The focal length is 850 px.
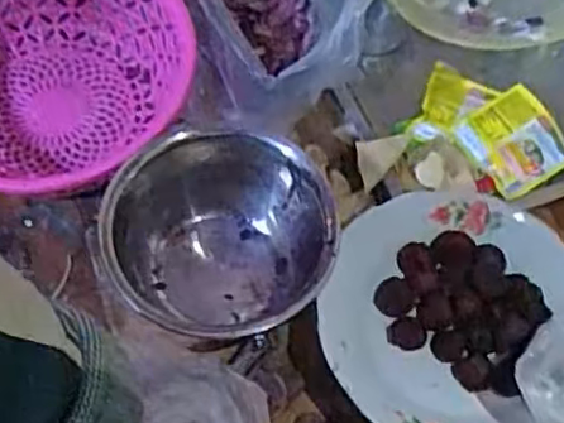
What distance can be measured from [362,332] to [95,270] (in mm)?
227

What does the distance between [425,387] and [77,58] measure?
0.46 metres

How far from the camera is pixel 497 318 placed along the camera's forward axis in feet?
2.07

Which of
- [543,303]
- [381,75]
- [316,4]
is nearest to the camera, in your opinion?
[543,303]

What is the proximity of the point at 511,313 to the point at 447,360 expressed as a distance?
0.06 meters

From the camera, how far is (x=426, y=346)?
62.8cm

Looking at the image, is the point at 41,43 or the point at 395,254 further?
the point at 41,43

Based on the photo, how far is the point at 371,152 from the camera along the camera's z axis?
71.9 centimetres

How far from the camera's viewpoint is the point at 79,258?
696mm

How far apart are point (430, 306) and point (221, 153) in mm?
200

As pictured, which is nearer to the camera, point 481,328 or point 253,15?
point 481,328

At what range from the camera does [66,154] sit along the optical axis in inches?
30.11

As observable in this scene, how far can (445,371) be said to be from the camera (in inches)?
24.52

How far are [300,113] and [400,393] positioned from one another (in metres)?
0.26

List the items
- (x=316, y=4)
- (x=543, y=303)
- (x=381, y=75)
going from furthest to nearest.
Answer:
(x=381, y=75) → (x=316, y=4) → (x=543, y=303)

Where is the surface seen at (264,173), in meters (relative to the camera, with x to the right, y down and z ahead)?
(-0.014, -0.030, 0.680)

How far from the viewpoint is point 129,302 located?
685 mm

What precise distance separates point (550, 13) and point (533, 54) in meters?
0.05

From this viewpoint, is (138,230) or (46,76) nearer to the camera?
(138,230)

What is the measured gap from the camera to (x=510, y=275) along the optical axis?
25.44 inches

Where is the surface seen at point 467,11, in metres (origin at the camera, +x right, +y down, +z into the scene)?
(0.157, -0.170, 0.748)

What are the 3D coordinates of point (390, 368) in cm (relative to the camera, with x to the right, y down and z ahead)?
(7.8, 11.3, 61.5)

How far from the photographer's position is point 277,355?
65.6 cm
